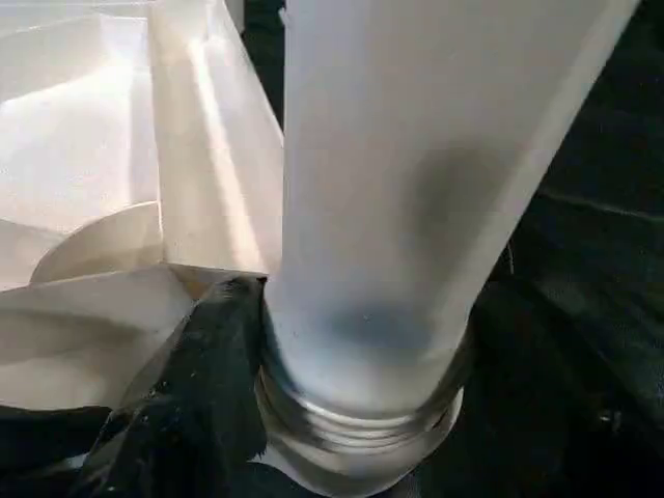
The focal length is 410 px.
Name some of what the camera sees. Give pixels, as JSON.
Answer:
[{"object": "leg", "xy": [395, 209]}]

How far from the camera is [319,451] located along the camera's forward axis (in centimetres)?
8.8

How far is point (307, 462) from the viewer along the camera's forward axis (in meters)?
0.088

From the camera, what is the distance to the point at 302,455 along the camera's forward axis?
8.8 centimetres
